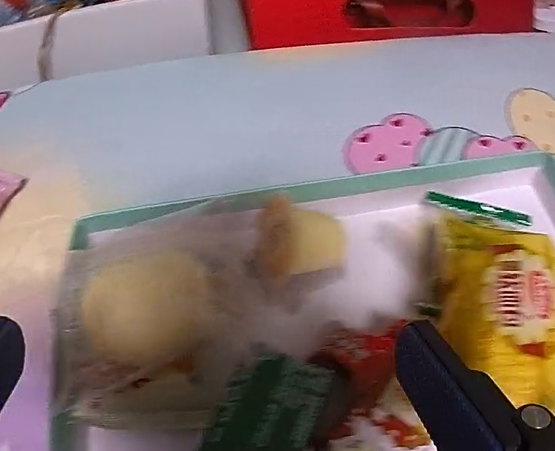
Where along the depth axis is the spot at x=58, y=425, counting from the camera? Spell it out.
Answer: Seventeen centimetres.
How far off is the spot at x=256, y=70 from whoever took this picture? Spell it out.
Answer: Thirty-three centimetres.
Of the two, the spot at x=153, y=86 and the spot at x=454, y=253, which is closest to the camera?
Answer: The spot at x=454, y=253.
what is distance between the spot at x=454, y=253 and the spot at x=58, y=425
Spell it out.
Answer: Nineteen centimetres.
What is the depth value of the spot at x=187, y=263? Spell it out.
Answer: Eighteen centimetres.
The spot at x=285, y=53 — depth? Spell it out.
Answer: Thirty-five centimetres.
